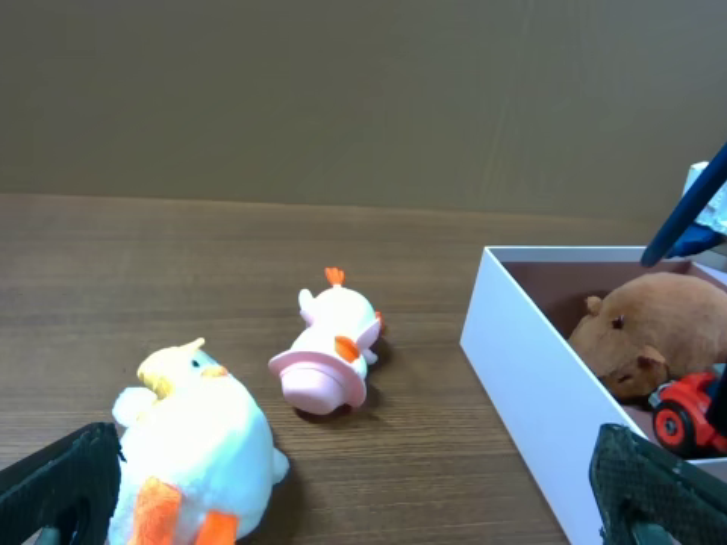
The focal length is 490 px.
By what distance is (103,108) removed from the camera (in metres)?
0.539

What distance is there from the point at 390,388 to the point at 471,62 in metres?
0.396

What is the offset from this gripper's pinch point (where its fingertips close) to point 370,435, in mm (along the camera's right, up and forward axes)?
(6, -70, 220)

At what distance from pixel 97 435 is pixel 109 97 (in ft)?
1.802

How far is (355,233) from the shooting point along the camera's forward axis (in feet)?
1.844

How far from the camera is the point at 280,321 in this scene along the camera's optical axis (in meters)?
0.409

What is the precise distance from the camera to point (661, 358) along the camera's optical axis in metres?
0.321

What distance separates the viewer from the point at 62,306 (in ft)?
1.299

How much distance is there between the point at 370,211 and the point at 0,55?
429 millimetres

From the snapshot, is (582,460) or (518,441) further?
(518,441)

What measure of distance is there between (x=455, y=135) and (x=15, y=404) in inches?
20.11

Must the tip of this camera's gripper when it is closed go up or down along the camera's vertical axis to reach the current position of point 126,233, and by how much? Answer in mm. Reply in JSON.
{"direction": "up", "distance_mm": 75}

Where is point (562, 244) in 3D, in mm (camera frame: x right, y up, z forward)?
(241, 34, 597)

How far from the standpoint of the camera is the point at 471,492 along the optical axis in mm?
284

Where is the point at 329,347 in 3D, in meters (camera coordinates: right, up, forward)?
(-0.021, -0.047, 0.307)

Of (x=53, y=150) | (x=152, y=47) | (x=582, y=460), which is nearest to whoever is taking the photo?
(x=582, y=460)

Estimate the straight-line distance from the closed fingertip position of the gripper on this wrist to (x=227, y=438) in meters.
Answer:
0.144

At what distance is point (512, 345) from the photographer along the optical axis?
1.035 ft

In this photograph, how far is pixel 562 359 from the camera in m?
0.263

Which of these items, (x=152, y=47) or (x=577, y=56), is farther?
(x=577, y=56)

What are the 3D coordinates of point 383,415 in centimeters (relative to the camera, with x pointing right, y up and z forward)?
(1.4, -9.6, 33.0)

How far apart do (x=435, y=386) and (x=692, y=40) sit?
532mm

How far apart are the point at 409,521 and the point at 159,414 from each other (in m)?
0.144

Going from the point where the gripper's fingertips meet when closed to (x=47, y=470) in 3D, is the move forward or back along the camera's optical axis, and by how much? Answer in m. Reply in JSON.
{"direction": "back", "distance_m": 0.021}

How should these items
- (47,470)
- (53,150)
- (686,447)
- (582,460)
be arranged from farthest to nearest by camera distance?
(53,150) > (686,447) > (582,460) > (47,470)

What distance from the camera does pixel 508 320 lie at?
12.64 inches

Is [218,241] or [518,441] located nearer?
[518,441]
